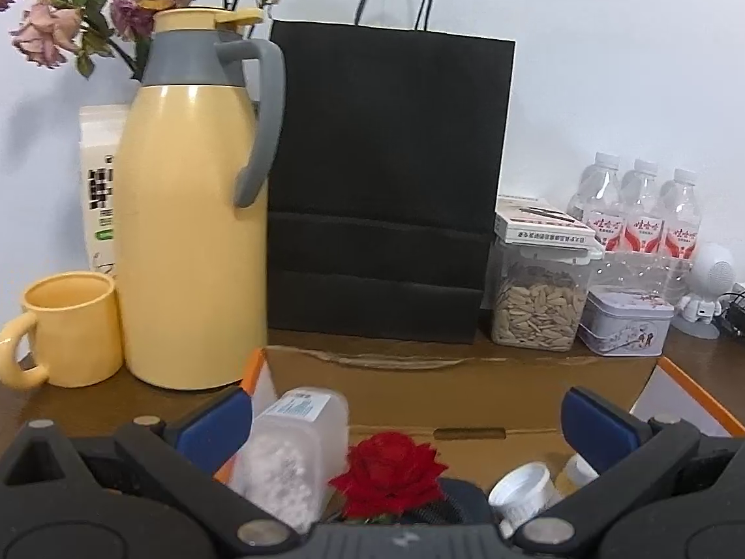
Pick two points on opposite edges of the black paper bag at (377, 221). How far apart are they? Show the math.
True span ≈ 32.6 cm
Endpoints: (369, 336), (393, 29)
Span in pixels = sqrt((393 - 369)^2 + (336 - 29)^2) = 308 px
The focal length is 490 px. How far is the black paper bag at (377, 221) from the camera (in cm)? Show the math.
Distance from the camera = focal length * true span / span in pixels = 490 * 32.6 / 308 = 51.9 cm
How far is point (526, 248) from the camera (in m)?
0.488
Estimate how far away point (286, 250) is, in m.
0.504
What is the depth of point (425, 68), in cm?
46.1
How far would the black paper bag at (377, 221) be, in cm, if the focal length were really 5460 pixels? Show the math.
Distance from the camera = focal length * true span / span in pixels = 5460 * 32.6 / 308 = 577.9 cm
